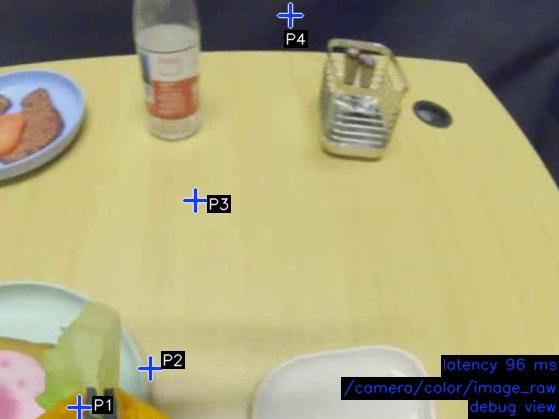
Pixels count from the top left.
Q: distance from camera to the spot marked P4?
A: Roughly 719 millimetres.
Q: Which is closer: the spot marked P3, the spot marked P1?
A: The spot marked P1.
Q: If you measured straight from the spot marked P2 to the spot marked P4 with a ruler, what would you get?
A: Roughly 688 millimetres.
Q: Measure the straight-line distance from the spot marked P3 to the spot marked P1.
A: Roughly 322 millimetres.
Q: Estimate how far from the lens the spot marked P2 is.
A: Roughly 297 millimetres.
